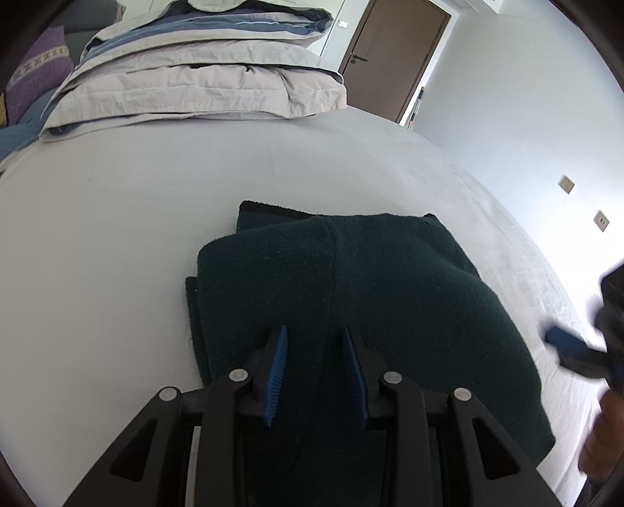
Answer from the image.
Question: Tell me how much more distant the white bed sheet at (136, 218) is than the surface at (329, 312).
Answer: Subtracting the depth of the surface at (329, 312) from that of the white bed sheet at (136, 218) gives 3.4 cm.

Question: The dark green garment at (374, 296) — depth?
Answer: The z-distance from the camera to the dark green garment at (374, 296) is 13.3 cm.

Question: Guess how far the surface at (239, 257) is from the lens.
Answer: The surface at (239, 257) has a depth from the camera of 12.7 cm.

Question: From where the camera stands, is the surface at (242, 166) or the surface at (233, 274) closer?
Answer: Measured from the camera, the closer of the surface at (242, 166) and the surface at (233, 274) is the surface at (233, 274).

Question: From where the camera stands, is the surface at (420, 106) or the surface at (326, 274) closer?
Answer: Depth-wise, of the surface at (420, 106) and the surface at (326, 274), the nearer is the surface at (326, 274).

Question: Kindly provide the distance between the surface at (420, 106) and the dark green garment at (374, 296).
Answer: Measured in 3D, the distance from the surface at (420, 106) to the dark green garment at (374, 296) is 268.2 cm.

Question: At what distance from the camera does the surface at (508, 345) appear?
Answer: From where the picture was taken, the surface at (508, 345) is about 12.6 cm away.

Question: Compute the norm of the vector from the white bed sheet at (136, 218) to the surface at (329, 312).
Answer: The white bed sheet at (136, 218) and the surface at (329, 312) are 16.7 cm apart.

